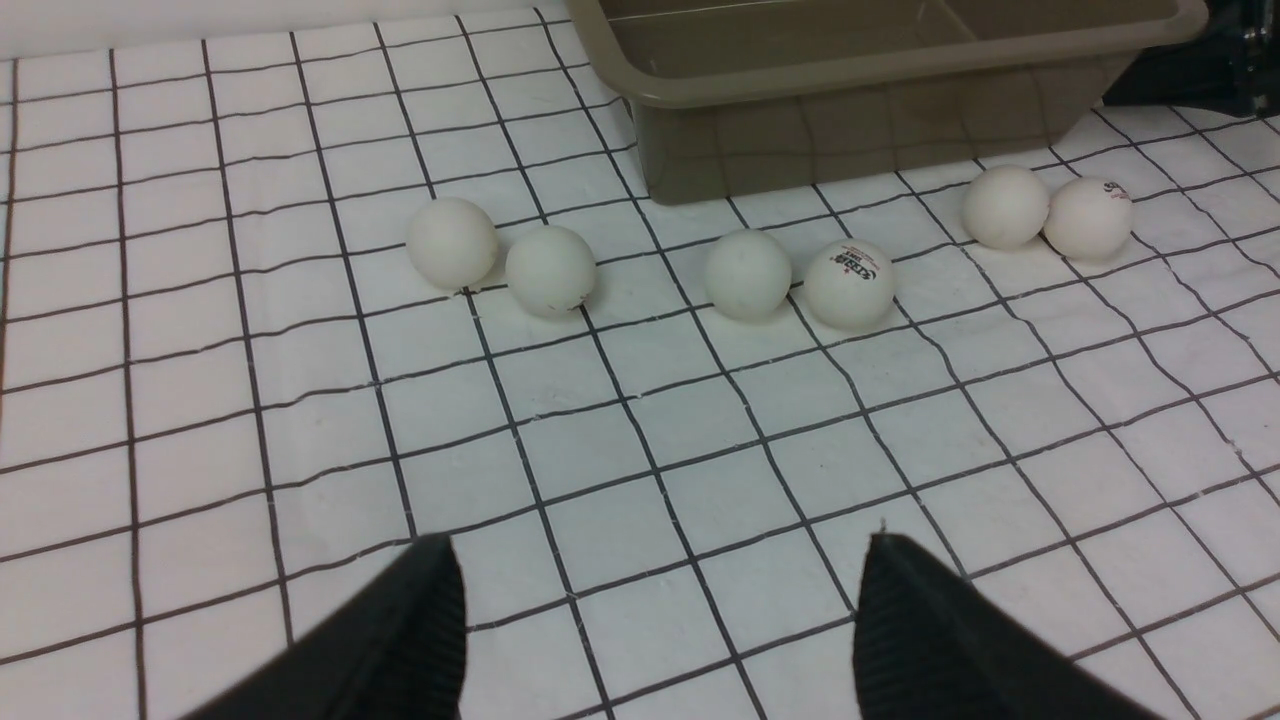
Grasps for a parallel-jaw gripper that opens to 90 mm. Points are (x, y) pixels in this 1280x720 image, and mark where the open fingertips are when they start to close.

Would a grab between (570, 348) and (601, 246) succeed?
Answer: Yes

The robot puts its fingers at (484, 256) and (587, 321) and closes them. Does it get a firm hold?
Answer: No

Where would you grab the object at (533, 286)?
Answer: [[485, 300], [613, 271]]

